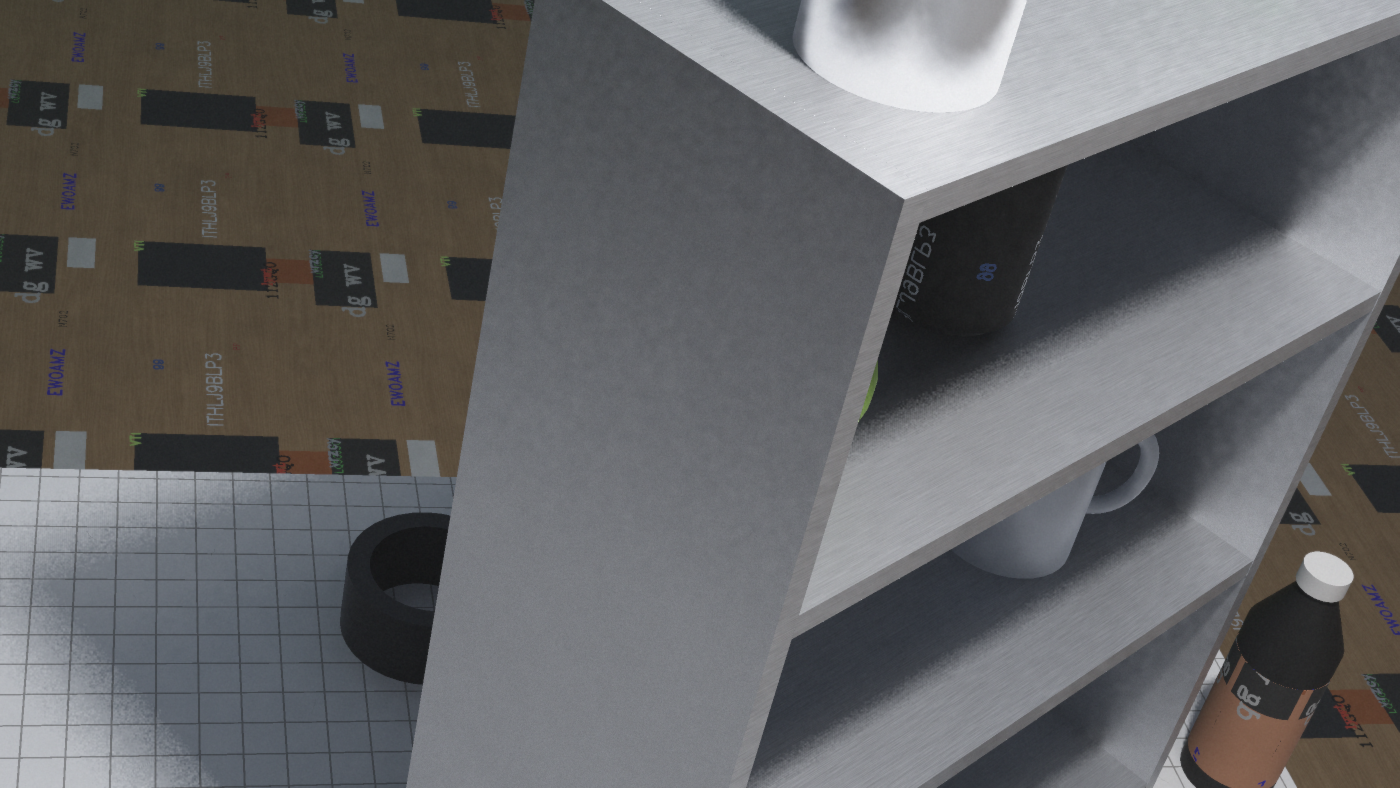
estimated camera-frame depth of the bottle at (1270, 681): 1.211 metres
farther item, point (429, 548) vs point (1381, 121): Point (429, 548)
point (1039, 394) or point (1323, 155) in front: Point (1039, 394)
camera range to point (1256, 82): 0.779 metres
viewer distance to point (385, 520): 1.255 metres
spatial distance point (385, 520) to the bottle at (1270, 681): 0.546 metres
